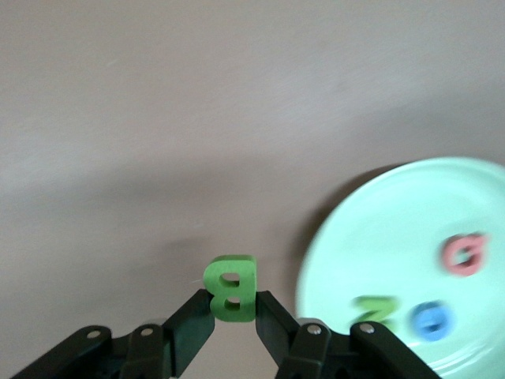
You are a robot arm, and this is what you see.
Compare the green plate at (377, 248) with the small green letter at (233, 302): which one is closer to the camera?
small green letter

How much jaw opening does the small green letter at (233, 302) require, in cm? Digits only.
2.3

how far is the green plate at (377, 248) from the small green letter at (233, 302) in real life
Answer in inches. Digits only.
5.4

